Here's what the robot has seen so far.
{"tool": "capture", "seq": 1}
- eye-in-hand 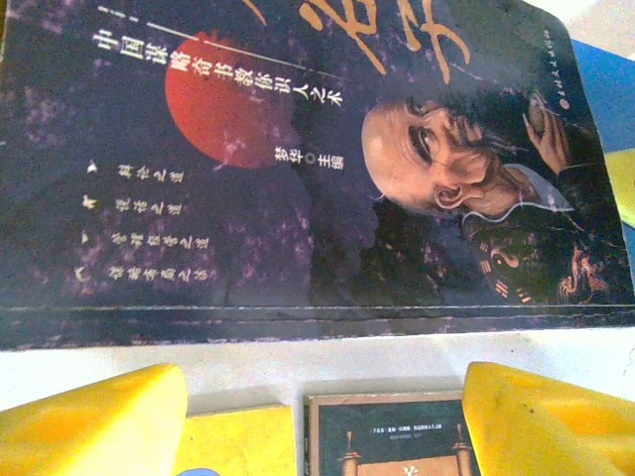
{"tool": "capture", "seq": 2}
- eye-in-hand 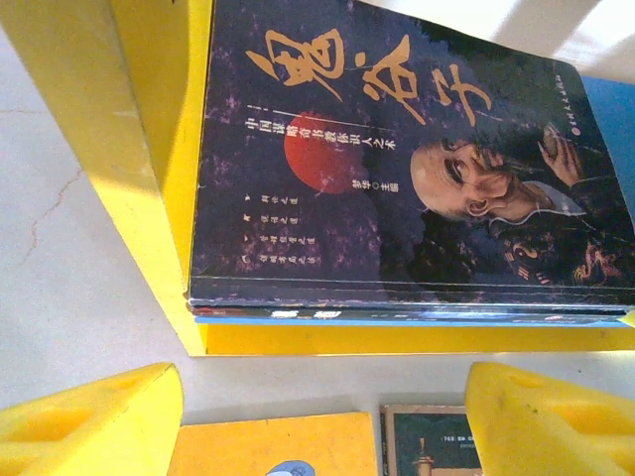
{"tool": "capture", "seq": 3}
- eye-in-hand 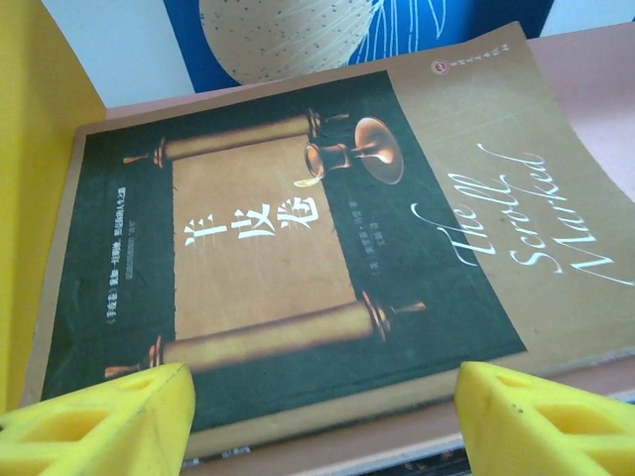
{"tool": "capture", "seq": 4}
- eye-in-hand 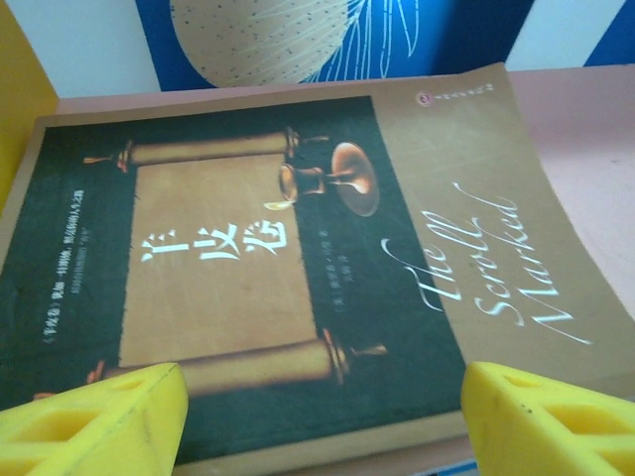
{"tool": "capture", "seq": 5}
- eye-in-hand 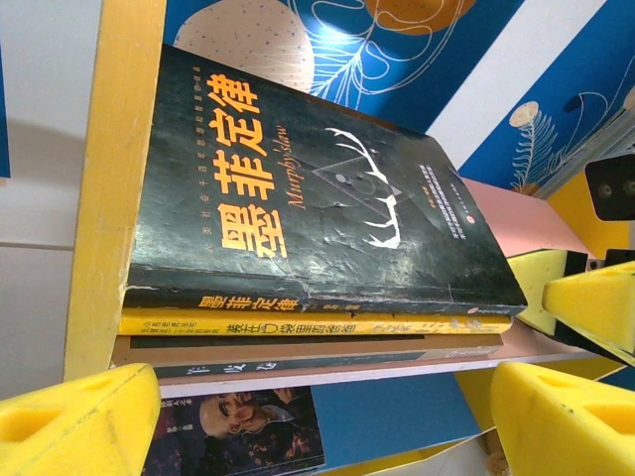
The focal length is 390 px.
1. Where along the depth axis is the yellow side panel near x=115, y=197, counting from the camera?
8.8 cm.
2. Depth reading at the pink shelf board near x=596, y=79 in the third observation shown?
20.7 cm.
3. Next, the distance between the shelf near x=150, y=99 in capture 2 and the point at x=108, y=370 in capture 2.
27.4 cm.
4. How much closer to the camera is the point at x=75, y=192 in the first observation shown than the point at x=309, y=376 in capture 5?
8.7 cm.
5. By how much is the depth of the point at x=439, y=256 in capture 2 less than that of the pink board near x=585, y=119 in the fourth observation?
5.6 cm.
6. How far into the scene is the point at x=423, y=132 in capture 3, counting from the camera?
16.3 cm.
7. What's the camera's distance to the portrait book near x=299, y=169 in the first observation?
11.0 cm.
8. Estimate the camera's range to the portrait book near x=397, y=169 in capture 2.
17.4 cm.
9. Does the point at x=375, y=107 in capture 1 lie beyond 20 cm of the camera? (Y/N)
N.
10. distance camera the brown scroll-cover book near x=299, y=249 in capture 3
13.6 cm.
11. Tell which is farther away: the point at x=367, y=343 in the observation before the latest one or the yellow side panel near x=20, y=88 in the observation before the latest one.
The yellow side panel near x=20, y=88 in the observation before the latest one.
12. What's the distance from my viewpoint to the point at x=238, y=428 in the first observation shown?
23.8 cm.
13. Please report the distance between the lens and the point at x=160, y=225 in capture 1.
9.2 cm.
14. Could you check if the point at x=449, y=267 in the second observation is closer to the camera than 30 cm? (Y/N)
Y.
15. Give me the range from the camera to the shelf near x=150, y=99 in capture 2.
6.4 cm.
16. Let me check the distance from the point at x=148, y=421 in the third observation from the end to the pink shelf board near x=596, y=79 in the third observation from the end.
25.6 cm.
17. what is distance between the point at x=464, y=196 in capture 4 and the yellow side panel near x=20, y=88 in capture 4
19.1 cm.
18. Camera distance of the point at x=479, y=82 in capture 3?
17.7 cm.
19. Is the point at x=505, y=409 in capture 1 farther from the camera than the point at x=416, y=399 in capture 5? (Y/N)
N.
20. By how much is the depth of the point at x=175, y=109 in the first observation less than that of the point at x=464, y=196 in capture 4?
5.7 cm.
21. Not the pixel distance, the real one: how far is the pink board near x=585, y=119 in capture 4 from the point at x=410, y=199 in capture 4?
14.6 cm.
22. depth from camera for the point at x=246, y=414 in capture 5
37.0 cm.
